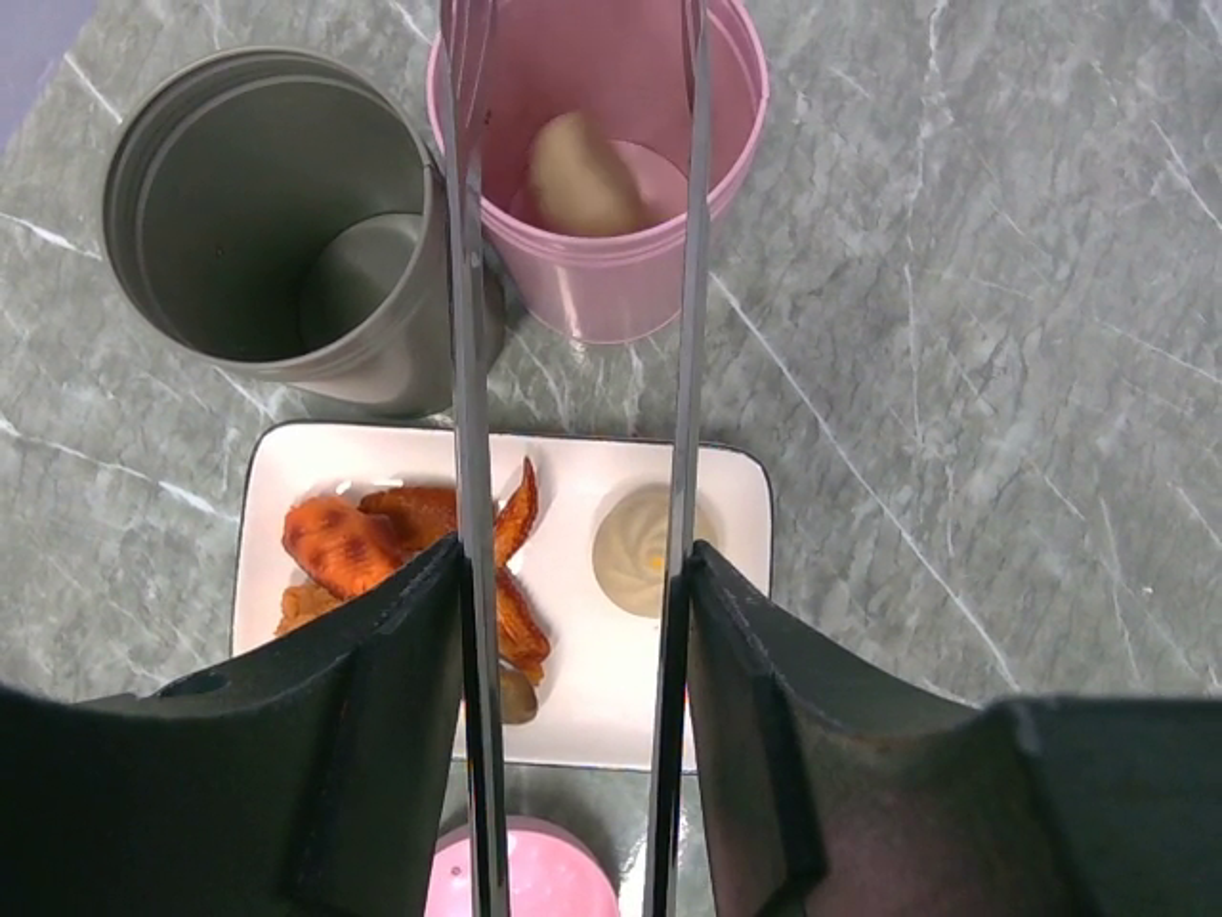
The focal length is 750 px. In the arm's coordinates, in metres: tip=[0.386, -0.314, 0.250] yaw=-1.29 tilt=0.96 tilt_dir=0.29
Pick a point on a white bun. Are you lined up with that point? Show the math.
White bun: at (646, 545)
Spot straight below the gripper: (601, 535)
Gap right in the picture: about 0.020 m
Gap up in the picture: about -0.004 m
Picture right, in the arm's axes = (cos(yaw), sin(yaw)) = (cos(-1.29), sin(-1.29)) = (0.277, -0.961)
Picture up, in the arm's axes = (-sin(yaw), cos(yaw)) = (0.961, 0.277)
Move = gap right * picture right + gap up * picture up = 0.020 * (0.277, -0.961) + (-0.004) * (0.961, 0.277) = (0.002, -0.020) m
New position = tip + move = (0.386, -0.314) + (0.002, -0.020) = (0.388, -0.334) m
Length of the move = sqrt(0.002^2 + (-0.020)^2) = 0.02010 m
Lined up (within 0.02 m)? 0.02010 >= 0.02, so no
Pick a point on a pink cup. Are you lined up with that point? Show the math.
Pink cup: at (554, 287)
Spot straight below the gripper: (601, 535)
Gap right in the picture: about -0.018 m
Gap up in the picture: about 0.096 m
Picture right, in the arm's axes = (cos(yaw), sin(yaw)) = (cos(-1.29), sin(-1.29)) = (0.277, -0.961)
Picture up, in the arm's axes = (-sin(yaw), cos(yaw)) = (0.961, 0.277)
Move = gap right * picture right + gap up * picture up = -0.018 * (0.277, -0.961) + 0.096 * (0.961, 0.277) = (0.087, 0.044) m
New position = tip + move = (0.386, -0.314) + (0.087, 0.044) = (0.473, -0.270) m
Length of the move = sqrt(0.087^2 + 0.044^2) = 0.097 m
Lined up (within 0.02 m)? 0.097 >= 0.02, so no
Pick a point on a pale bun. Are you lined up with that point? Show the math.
Pale bun: at (583, 172)
Spot straight below the gripper: (601, 535)
Gap right in the picture: about -0.008 m
Gap up in the picture: about 0.148 m
Picture right, in the arm's axes = (cos(yaw), sin(yaw)) = (cos(-1.29), sin(-1.29)) = (0.277, -0.961)
Picture up, in the arm's axes = (-sin(yaw), cos(yaw)) = (0.961, 0.277)
Move = gap right * picture right + gap up * picture up = -0.008 * (0.277, -0.961) + 0.148 * (0.961, 0.277) = (0.140, 0.049) m
New position = tip + move = (0.386, -0.314) + (0.140, 0.049) = (0.526, -0.265) m
Length of the move = sqrt(0.140^2 + 0.049^2) = 0.148 m
Lined up (within 0.02 m)? 0.148 >= 0.02, so no
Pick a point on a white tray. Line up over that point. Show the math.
White tray: at (573, 679)
Spot straight below the gripper: (601, 535)
Gap right in the picture: about -0.013 m
Gap up in the picture: about -0.071 m
Picture right, in the arm's axes = (cos(yaw), sin(yaw)) = (cos(-1.29), sin(-1.29)) = (0.277, -0.961)
Picture up, in the arm's axes = (-sin(yaw), cos(yaw)) = (0.961, 0.277)
Move = gap right * picture right + gap up * picture up = -0.013 * (0.277, -0.961) + (-0.071) * (0.961, 0.277) = (-0.072, -0.007) m
New position = tip + move = (0.386, -0.314) + (-0.072, -0.007) = (0.314, -0.321) m
Length of the move = sqrt((-0.072)^2 + (-0.007)^2) = 0.072 m
Lined up before the move (within 0.02 m)? 0.072 >= 0.02, so no
